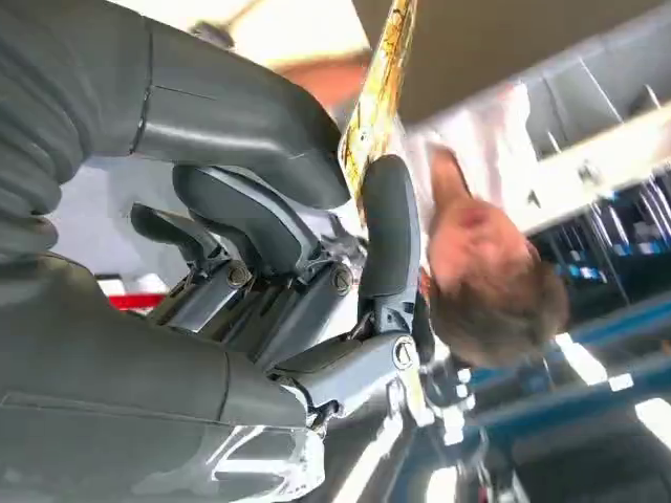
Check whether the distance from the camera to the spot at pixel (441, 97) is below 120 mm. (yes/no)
no
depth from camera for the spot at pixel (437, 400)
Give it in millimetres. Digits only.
2158
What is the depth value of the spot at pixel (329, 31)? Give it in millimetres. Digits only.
576
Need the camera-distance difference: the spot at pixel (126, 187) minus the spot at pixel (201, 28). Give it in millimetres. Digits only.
1019
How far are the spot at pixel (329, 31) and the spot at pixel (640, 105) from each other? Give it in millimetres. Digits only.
2228
